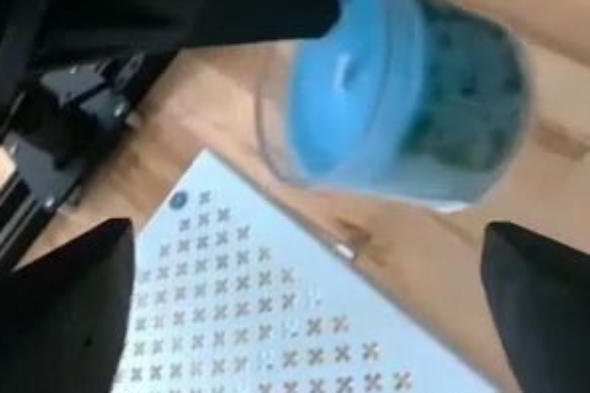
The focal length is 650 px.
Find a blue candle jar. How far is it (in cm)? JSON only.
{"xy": [390, 98], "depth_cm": 13.0}
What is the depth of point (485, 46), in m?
0.145
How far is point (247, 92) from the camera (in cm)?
55.2
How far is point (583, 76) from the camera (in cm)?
39.6
